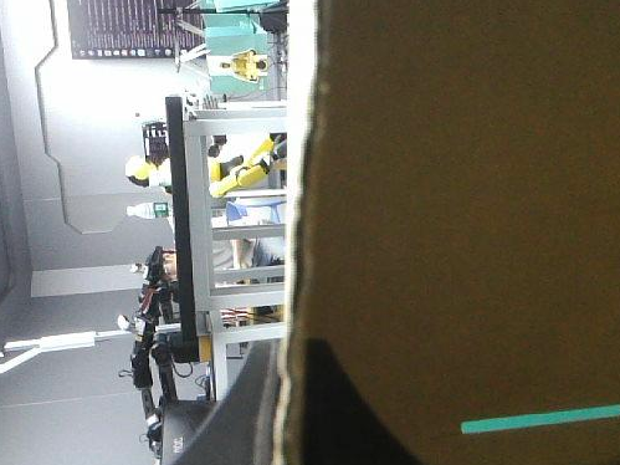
Query: please estimate depth for the spot at (152, 65)
(in meters) Format: JSON
Result: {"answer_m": 5.14}
Query: please estimate depth for the spot at (15, 264)
(in meters) Format: JSON
Result: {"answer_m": 5.34}
Query: please estimate depth for the spot at (60, 381)
(in meters) Format: JSON
Result: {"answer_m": 4.36}
Query: please estimate depth for the spot at (236, 425)
(in meters) Format: JSON
Result: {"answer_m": 0.09}
Query: please estimate depth for the spot at (225, 128)
(in meters) Format: JSON
Result: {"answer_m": 1.95}
